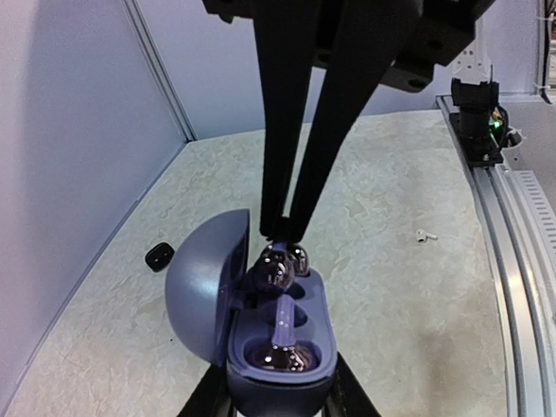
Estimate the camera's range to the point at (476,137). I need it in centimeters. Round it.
52 centimeters from the camera.

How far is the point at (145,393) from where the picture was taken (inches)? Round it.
Close to 14 inches.

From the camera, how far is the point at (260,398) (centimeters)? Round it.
It's roughly 7 centimeters from the lens.

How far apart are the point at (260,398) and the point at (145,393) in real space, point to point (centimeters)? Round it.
approx 38 centimeters

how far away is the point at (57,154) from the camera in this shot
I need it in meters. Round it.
0.55 meters, roughly.

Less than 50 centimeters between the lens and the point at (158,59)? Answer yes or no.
No.

